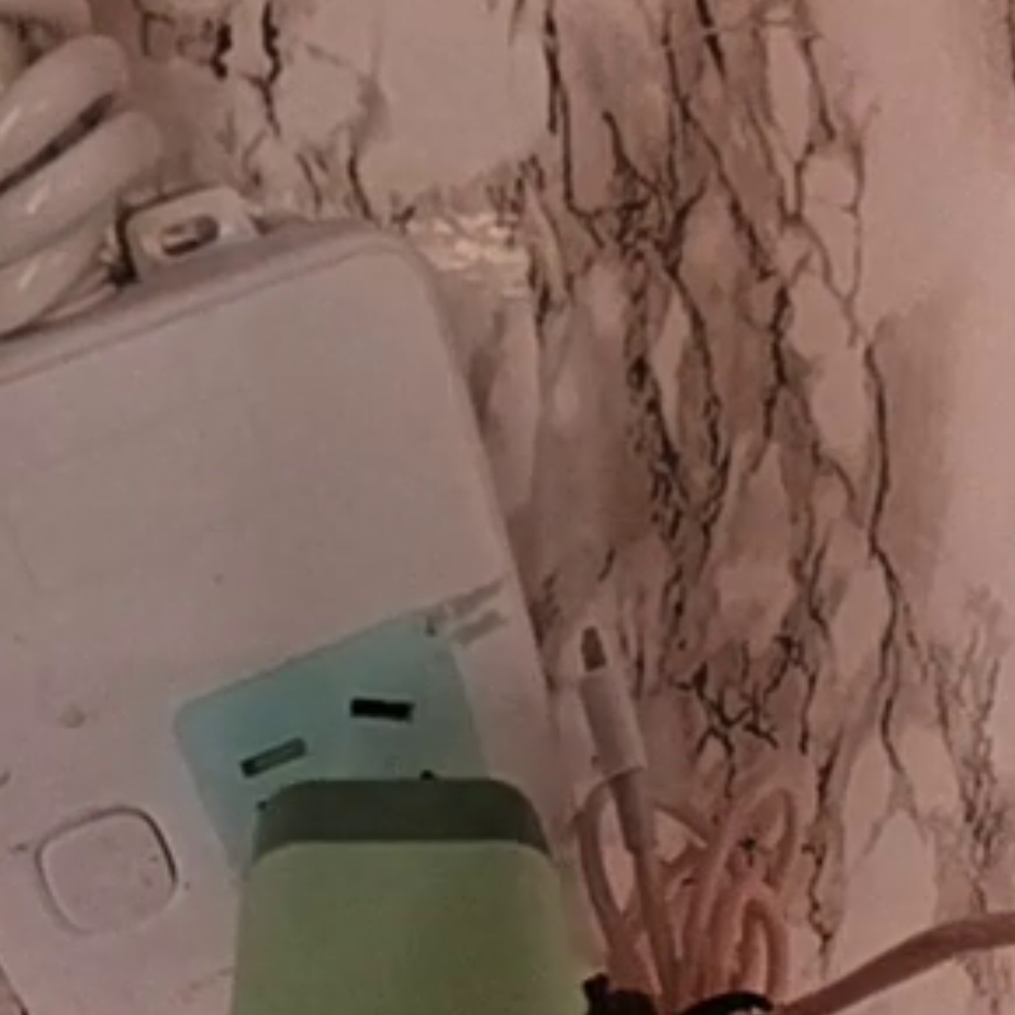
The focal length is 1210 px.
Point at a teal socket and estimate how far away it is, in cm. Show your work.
Pixel: (372, 705)
Edges: (198, 785), (464, 687)
Span in pixels = √((464 - 198)² + (785 - 687)²) = 283 px
Actual span ≈ 3.4 cm
Depth = focal length × actual span / span in pixels = 1210 × 3.4 / 283 = 14.5 cm
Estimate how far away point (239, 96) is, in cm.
15.2
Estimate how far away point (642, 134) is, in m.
0.17
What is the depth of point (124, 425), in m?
0.13
